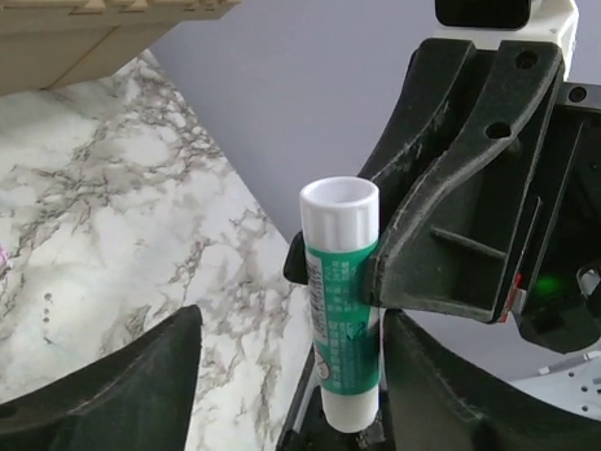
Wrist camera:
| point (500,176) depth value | 7 in. |
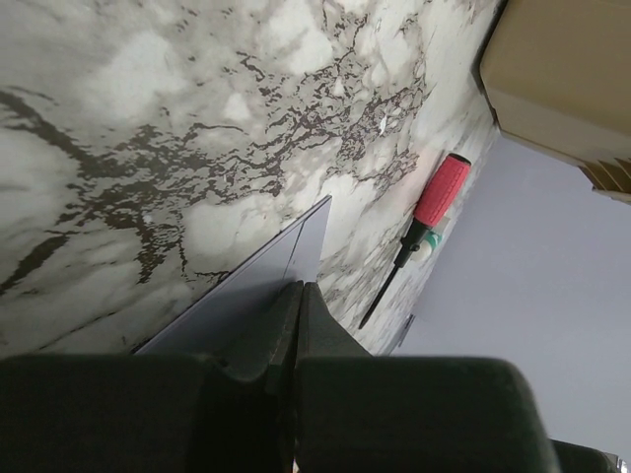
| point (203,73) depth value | 3 in. |
